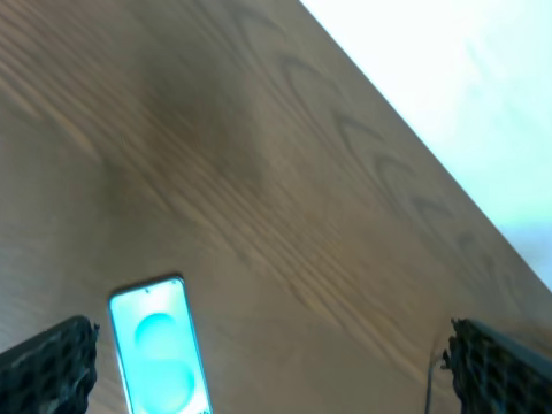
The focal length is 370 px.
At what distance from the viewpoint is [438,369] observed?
57.6 centimetres

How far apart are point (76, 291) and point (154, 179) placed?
12.2cm

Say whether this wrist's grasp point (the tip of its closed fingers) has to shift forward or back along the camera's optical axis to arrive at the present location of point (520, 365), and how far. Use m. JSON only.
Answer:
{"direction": "back", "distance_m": 0.024}

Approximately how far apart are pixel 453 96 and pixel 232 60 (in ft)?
1.078

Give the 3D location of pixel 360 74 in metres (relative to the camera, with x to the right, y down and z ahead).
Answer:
(0.128, -0.203, 0.570)

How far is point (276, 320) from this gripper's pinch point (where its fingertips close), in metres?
0.339

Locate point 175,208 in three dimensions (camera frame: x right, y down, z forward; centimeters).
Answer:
(-10.1, 0.2, 37.2)

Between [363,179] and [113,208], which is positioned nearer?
[113,208]

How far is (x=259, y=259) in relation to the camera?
420 mm

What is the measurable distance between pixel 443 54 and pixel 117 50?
0.407m

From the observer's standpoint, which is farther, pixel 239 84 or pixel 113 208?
pixel 239 84

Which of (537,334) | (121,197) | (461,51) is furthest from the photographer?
(537,334)

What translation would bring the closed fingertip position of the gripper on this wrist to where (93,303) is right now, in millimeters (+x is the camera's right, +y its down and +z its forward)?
(-155, 49, 222)

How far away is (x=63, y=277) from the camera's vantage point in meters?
0.307

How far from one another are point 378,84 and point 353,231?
0.794 ft

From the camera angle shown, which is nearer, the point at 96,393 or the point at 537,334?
the point at 96,393

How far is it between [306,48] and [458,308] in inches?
19.12

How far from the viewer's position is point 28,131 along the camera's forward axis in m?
0.308

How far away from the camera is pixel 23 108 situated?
0.308 meters

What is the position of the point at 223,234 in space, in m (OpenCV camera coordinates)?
(-0.056, 0.029, 0.399)

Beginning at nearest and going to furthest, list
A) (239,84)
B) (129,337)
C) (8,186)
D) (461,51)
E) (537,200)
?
1. (8,186)
2. (129,337)
3. (239,84)
4. (461,51)
5. (537,200)

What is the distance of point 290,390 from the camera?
41.8cm

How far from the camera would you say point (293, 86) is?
0.488 metres

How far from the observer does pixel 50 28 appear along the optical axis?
329 mm

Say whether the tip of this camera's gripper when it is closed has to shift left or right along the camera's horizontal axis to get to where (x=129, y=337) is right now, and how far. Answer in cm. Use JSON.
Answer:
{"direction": "left", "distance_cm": 12.6}

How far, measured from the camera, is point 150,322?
33.4cm

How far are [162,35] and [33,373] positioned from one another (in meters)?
0.390
